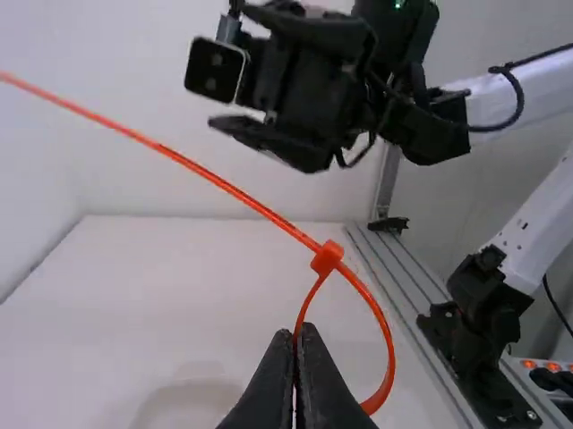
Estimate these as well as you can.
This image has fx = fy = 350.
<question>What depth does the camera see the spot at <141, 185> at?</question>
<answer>That's 89.4 cm.</answer>
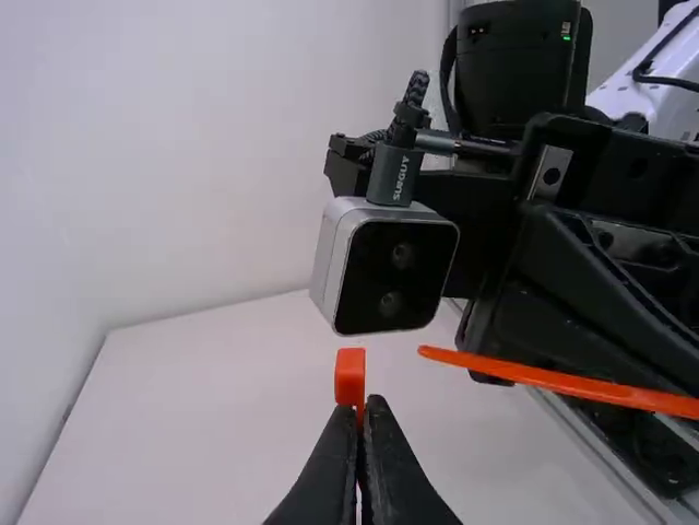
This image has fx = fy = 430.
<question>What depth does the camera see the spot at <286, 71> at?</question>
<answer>That's 77.6 cm.</answer>
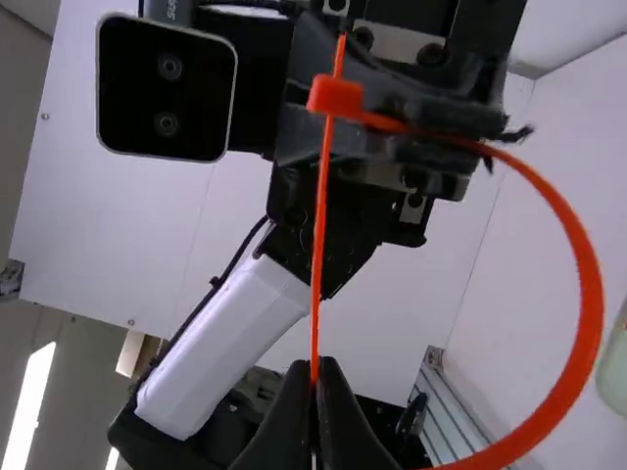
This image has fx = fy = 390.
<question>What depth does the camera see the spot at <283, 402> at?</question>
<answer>That's 7.0 cm.</answer>
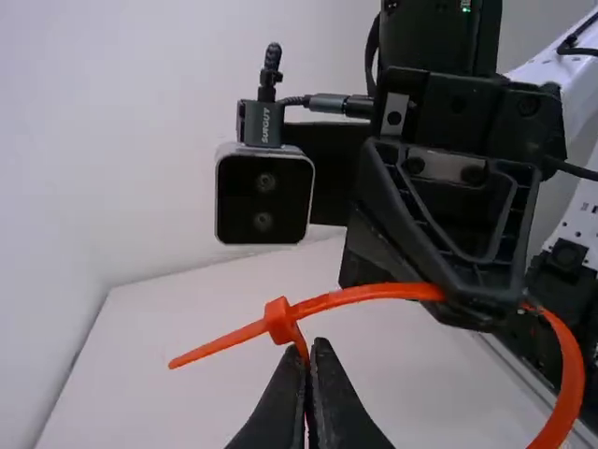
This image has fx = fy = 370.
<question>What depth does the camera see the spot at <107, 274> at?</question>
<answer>That's 88.0 cm.</answer>
